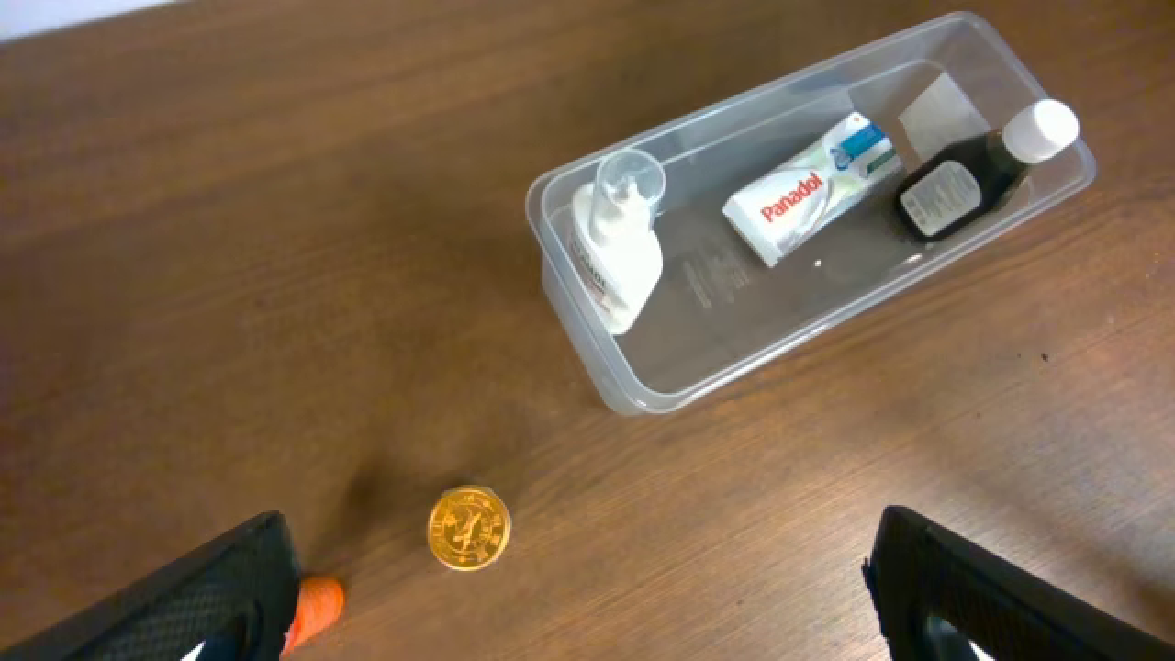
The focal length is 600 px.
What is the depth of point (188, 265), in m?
0.363
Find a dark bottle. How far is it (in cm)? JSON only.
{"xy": [973, 173], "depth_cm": 36.9}
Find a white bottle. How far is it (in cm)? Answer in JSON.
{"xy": [614, 245], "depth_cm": 27.9}
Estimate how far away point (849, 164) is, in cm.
39.5
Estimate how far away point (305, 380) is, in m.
0.351
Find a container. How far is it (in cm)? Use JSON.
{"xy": [737, 311], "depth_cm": 39.5}
